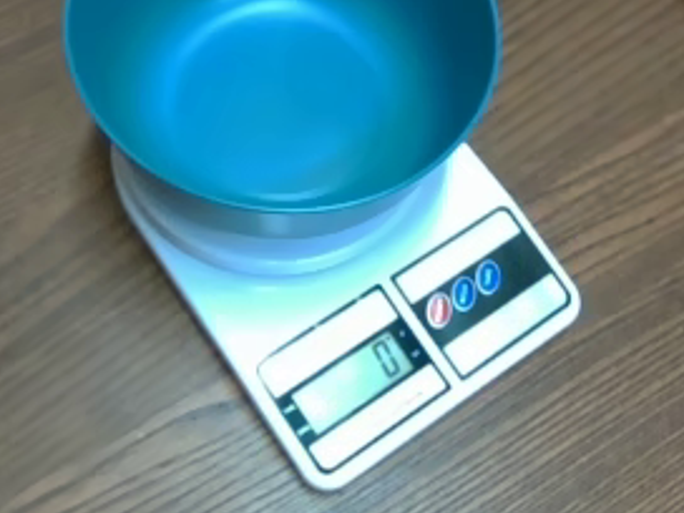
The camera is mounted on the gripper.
camera-to-pixel (197, 375) distance (millimetres)	361
pixel (257, 189) camera distance (millimetres)	358
pixel (634, 174) camera distance (millimetres)	424
distance camera to pixel (589, 56) (millimetres)	451
pixel (207, 358) depth value (millimetres)	364
